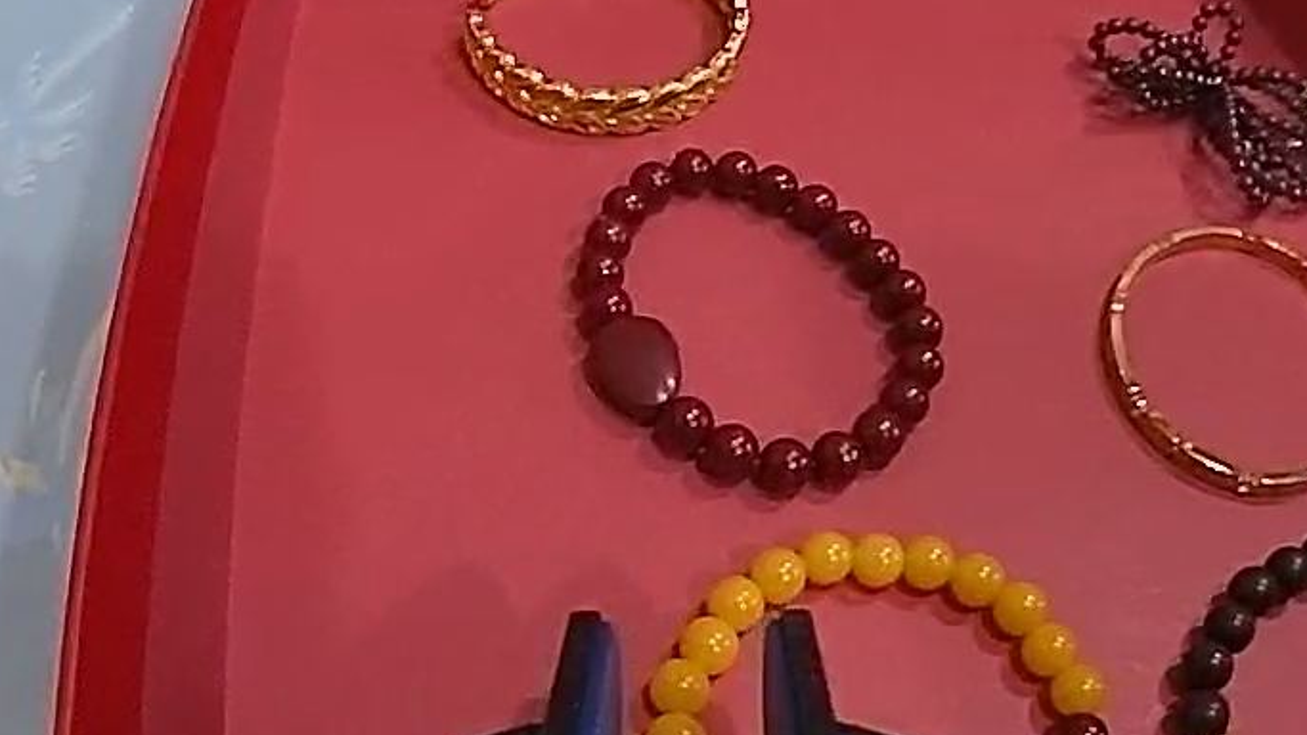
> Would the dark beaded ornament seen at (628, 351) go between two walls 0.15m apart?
Yes.
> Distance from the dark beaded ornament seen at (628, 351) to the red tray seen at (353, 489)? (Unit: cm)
I get 4.5cm.
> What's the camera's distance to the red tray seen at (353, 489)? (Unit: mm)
I'd say 162mm.
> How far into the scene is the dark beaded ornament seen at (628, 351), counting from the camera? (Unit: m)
Looks like 0.175m.
